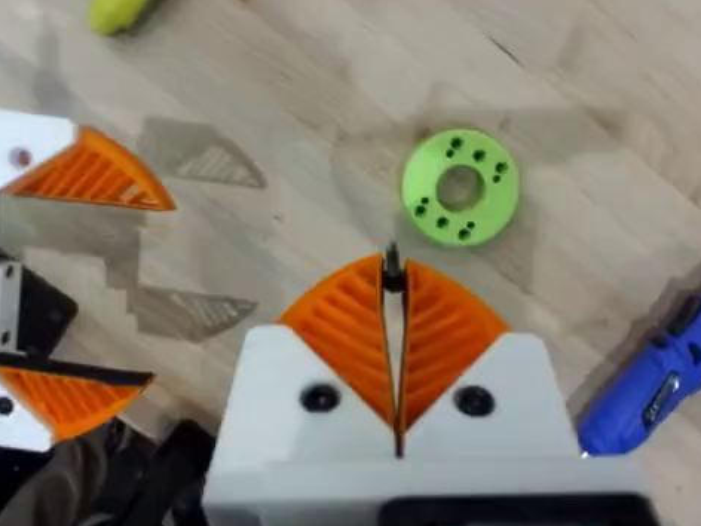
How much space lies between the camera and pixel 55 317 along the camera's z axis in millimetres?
477

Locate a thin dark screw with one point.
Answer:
(391, 266)

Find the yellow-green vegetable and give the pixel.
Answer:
(124,11)

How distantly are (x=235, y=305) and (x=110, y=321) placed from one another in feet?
0.367

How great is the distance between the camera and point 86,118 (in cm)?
44.4

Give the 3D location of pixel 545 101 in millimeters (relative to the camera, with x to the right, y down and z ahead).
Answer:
(149, -123, 404)

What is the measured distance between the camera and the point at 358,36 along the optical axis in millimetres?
406

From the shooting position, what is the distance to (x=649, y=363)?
412mm

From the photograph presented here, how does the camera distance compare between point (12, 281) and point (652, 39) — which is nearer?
point (12, 281)

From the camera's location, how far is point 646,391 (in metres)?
0.411

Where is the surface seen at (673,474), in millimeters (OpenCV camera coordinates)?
(285, 187, 465)

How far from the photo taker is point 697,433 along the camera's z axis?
454 millimetres

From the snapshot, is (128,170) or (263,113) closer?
(128,170)

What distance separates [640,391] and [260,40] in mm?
399

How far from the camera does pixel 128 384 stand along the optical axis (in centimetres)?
29.6

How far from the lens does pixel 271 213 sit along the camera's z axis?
0.446 m

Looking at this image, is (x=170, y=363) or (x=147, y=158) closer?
(x=147, y=158)

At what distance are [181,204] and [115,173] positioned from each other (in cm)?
17.3

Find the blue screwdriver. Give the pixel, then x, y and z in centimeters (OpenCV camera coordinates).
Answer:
(686, 360), at (25.5, 7.4, 39.9)

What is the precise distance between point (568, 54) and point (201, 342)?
14.86 inches
